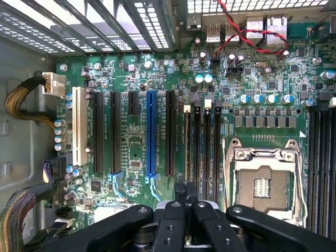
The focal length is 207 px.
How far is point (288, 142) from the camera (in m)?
0.21
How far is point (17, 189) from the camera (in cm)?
20.1
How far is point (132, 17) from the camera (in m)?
0.15
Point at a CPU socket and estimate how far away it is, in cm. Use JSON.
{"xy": [262, 183], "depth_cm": 21.1}
